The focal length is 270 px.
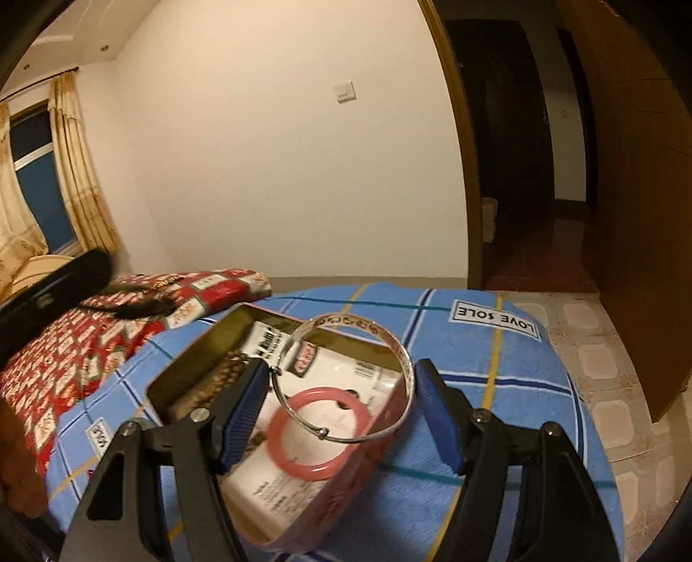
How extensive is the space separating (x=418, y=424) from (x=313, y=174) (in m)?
1.22

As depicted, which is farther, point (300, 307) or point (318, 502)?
point (300, 307)

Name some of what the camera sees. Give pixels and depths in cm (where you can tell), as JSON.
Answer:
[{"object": "silver bangle", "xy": [346, 381]}, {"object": "pink bangle", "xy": [310, 473]}, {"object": "brown bead string", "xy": [219, 376]}, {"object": "blue plaid cloth", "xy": [476, 359], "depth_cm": 18.0}]

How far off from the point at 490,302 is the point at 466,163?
924mm

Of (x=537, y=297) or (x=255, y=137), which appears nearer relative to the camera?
(x=537, y=297)

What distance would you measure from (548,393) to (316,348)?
7.69 inches

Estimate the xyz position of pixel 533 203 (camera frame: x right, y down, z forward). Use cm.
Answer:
(189.7, -89.4, 194.9)

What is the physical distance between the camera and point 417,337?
0.22 m

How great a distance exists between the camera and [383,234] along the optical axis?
4.019 feet

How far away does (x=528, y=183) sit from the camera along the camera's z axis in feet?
6.11

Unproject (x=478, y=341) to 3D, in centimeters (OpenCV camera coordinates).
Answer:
(11.5, 3.8, 19.3)

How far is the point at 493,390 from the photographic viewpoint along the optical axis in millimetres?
154

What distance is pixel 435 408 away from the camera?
0.09 metres

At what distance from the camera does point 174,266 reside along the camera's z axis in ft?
6.93

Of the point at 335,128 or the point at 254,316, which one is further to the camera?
the point at 335,128

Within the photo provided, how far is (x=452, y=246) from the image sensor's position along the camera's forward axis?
3.688 feet

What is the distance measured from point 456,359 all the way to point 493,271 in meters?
1.41

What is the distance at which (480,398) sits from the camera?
0.503ft
